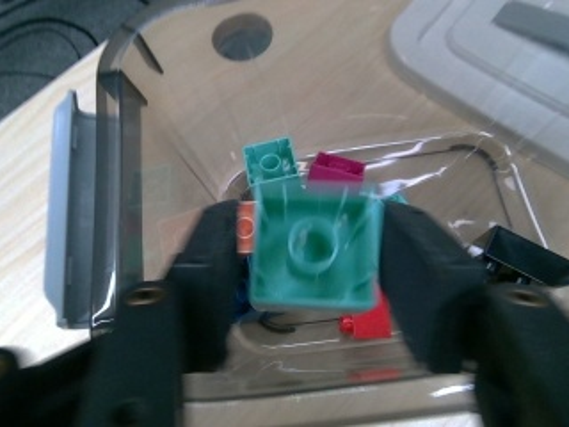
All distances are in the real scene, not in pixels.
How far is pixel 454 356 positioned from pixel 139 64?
154mm

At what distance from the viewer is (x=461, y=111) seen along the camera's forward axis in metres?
0.271

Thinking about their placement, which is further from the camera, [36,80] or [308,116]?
[36,80]

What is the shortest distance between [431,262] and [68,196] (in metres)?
0.121

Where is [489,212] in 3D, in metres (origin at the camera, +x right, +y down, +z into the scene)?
(0.132, -0.001, 0.250)

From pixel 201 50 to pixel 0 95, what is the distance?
3.752 ft

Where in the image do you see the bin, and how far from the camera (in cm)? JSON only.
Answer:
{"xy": [118, 134], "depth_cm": 14.4}

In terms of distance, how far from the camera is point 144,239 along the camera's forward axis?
0.469 feet

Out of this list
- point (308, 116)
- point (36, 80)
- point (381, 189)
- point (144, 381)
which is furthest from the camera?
point (36, 80)

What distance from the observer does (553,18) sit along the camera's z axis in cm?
28.2

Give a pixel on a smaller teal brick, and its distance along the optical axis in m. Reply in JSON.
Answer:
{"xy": [272, 162], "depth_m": 0.244}

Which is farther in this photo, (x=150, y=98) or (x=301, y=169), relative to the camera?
(x=301, y=169)

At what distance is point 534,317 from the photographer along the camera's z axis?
2.57 inches

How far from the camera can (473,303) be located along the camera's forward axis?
7.4cm

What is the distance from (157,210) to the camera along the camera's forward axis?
15.9 cm

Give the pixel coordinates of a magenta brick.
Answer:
(336, 168)

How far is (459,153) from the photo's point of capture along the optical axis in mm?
263

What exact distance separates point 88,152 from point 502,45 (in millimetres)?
286

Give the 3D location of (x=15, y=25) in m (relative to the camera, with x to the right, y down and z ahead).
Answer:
(-0.864, -0.602, 1.201)

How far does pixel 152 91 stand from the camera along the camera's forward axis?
0.556 ft
